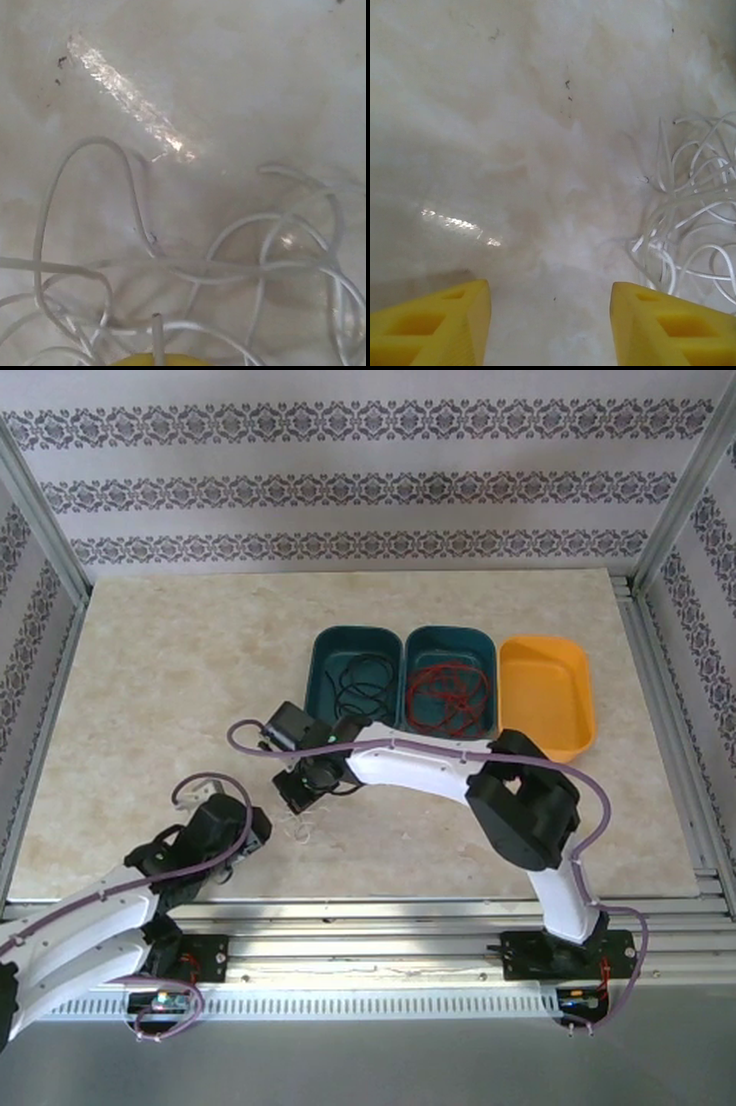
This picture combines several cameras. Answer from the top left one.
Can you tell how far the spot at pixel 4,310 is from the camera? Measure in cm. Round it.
Somewhere near 14 centimeters.
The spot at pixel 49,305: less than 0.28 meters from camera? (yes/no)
yes
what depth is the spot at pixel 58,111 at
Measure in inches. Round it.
That's 5 inches.
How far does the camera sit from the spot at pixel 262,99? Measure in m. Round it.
It's about 0.13 meters away.
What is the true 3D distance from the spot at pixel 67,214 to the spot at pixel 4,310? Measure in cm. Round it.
4 centimeters
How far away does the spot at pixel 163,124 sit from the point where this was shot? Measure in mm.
Its depth is about 134 millimeters.
